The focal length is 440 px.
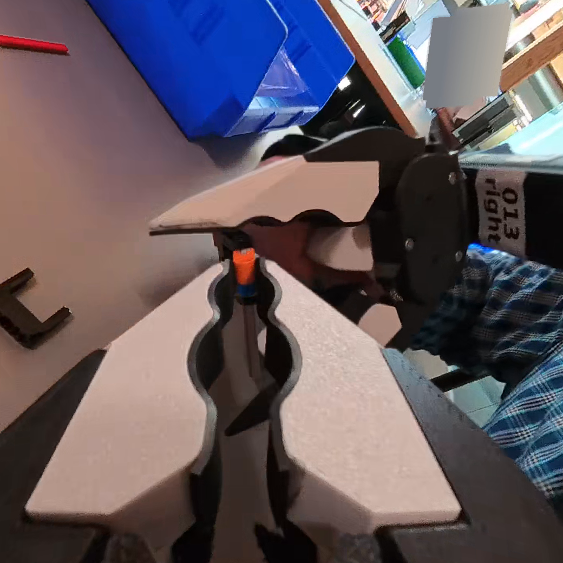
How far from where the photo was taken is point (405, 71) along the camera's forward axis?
259.0 centimetres

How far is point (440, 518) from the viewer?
6.3 centimetres

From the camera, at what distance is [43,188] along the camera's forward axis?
0.199m

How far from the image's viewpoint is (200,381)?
0.098 metres

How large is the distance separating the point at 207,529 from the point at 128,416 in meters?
0.125

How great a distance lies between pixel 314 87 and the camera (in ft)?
1.560

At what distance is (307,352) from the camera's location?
0.308ft

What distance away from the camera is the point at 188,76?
307mm

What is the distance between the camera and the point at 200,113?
315 millimetres

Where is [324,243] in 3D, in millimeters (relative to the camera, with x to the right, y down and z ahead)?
(19, -17, 210)

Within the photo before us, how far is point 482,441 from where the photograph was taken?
0.075 meters

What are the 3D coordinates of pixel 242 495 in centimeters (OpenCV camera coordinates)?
(-1.9, 10.2, 19.7)

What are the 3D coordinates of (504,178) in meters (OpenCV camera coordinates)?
(0.098, -0.044, 0.208)
